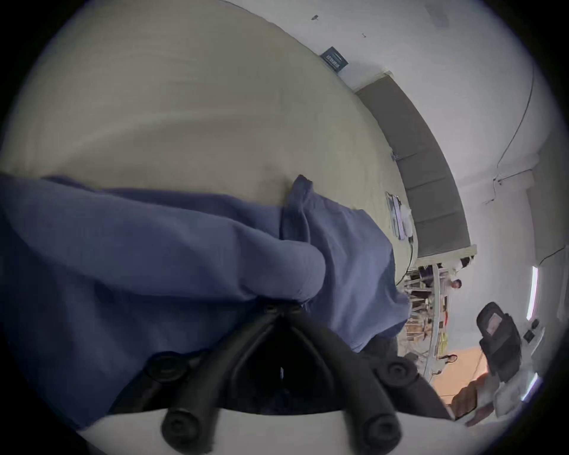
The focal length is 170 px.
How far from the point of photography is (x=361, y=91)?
797mm

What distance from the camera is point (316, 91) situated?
0.266m

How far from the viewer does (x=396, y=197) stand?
541mm

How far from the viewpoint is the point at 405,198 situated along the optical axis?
623 mm

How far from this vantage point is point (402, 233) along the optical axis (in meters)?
0.509

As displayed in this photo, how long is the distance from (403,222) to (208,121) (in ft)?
2.247

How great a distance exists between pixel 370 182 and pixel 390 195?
8.43 inches

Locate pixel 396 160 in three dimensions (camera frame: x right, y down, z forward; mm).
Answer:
(561, -337, 678)

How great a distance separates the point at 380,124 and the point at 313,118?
83.7 centimetres

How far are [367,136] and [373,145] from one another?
1.52 inches

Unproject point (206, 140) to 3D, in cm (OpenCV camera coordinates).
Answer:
(-5.1, -5.7, 9.2)

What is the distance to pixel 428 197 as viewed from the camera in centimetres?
57.9

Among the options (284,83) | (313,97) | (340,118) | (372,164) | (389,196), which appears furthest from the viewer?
(389,196)

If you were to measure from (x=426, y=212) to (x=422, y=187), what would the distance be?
122 millimetres

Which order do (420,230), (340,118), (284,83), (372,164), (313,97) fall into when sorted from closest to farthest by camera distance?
(284,83) < (313,97) < (340,118) < (372,164) < (420,230)

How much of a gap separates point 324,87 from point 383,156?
372 millimetres

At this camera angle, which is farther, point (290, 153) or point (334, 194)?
point (334, 194)

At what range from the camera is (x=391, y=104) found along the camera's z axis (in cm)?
67.2

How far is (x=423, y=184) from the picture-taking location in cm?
59.3

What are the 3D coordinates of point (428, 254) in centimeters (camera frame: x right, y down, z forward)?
(65.4, 12.0, 57.4)

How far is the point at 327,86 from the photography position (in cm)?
35.5

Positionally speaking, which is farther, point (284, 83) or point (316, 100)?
point (316, 100)

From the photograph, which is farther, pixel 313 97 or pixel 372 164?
pixel 372 164
